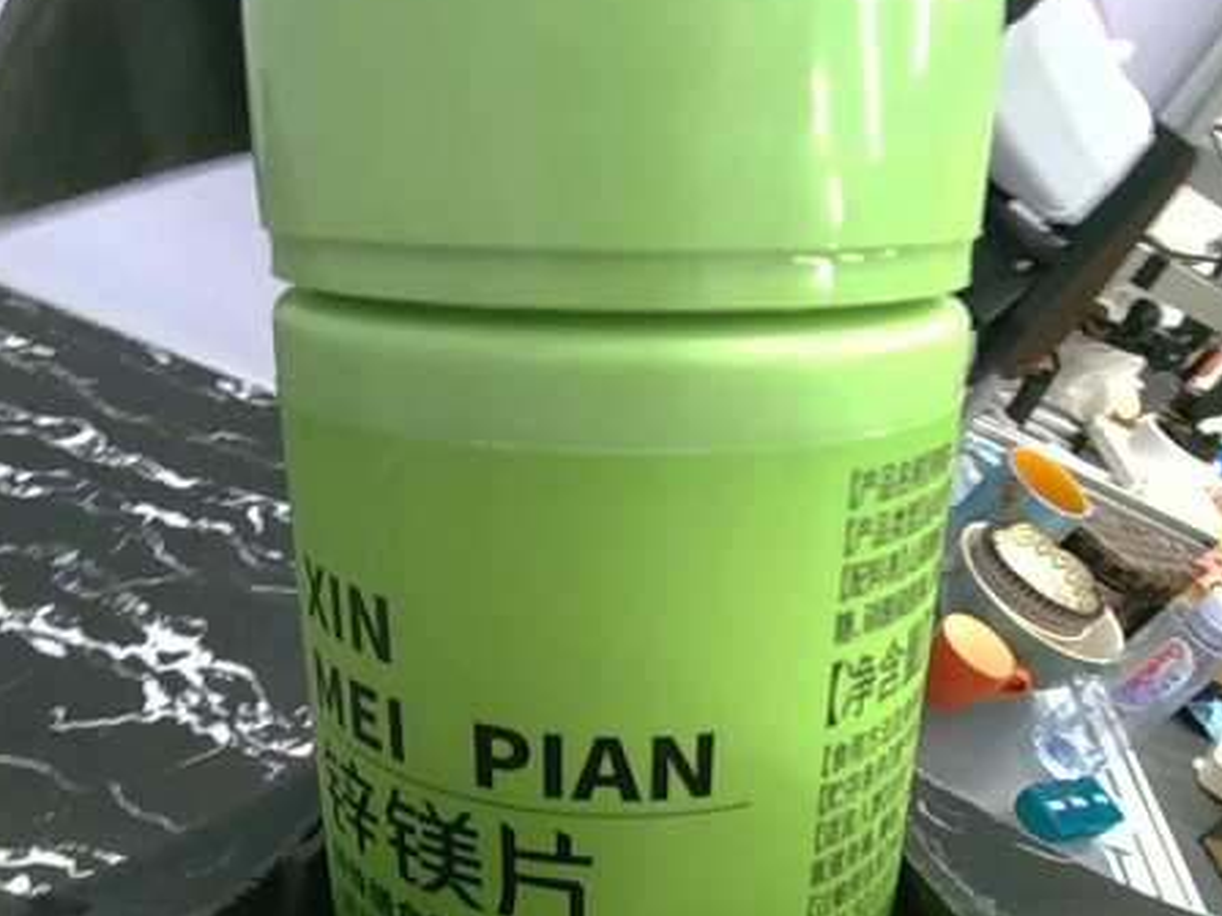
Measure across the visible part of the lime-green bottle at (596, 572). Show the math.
True size: about 4.7 cm
Edges: (302, 572), (933, 572)
Apparent size = 933 - 302 = 631 px
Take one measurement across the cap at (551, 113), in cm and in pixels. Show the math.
True size: about 4.7 cm
Edges: (252, 113), (990, 113)
Apparent size = 990 - 252 = 738 px
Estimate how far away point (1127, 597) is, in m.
1.637
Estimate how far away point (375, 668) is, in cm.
7.4
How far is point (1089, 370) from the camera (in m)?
1.302
